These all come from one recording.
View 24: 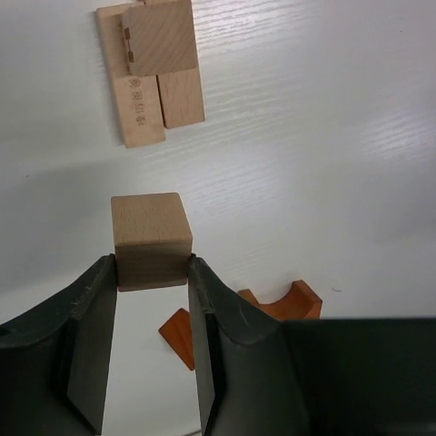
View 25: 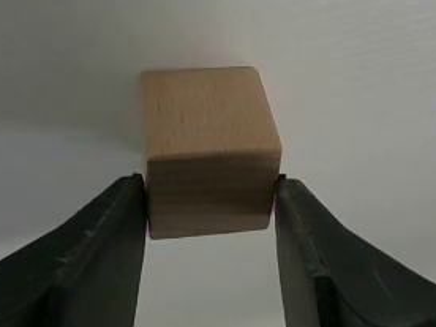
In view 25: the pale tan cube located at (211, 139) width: 3.0cm
